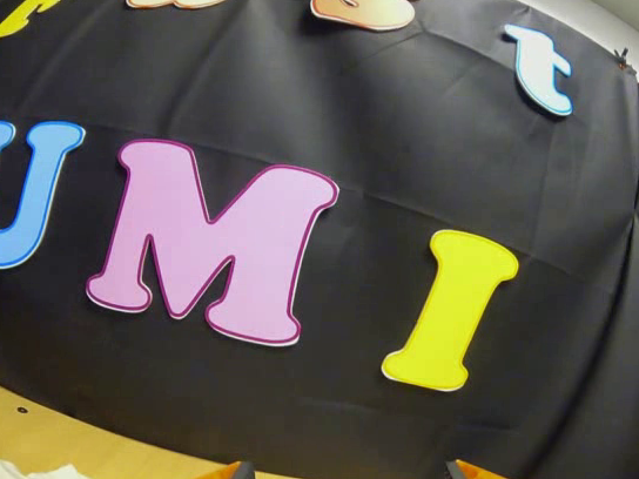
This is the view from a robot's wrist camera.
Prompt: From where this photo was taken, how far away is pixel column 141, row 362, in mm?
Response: 566 millimetres.

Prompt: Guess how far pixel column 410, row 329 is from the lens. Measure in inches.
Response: 23.7 inches.

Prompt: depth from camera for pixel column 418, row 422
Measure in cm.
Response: 60.4 centimetres.

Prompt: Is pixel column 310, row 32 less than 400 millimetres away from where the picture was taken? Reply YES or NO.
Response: NO.

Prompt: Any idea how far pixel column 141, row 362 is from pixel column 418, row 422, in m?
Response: 0.519 metres.

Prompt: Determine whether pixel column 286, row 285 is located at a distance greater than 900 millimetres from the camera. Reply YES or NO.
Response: NO.

